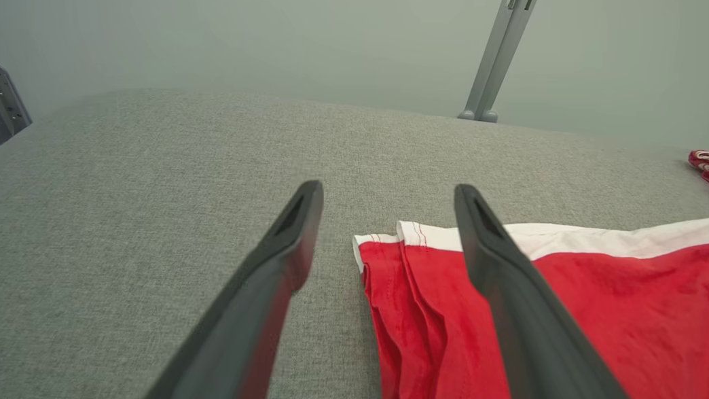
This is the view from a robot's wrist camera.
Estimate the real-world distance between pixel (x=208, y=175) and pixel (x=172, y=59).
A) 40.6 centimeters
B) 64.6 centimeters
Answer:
A
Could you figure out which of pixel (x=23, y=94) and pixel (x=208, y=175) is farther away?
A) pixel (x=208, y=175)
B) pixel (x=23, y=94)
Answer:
B
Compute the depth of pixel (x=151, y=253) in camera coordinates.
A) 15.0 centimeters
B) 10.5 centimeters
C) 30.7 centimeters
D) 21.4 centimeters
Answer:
D
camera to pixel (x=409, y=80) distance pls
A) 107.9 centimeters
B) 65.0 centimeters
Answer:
B
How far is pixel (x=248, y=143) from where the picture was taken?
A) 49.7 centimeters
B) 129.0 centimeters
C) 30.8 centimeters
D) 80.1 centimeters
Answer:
C
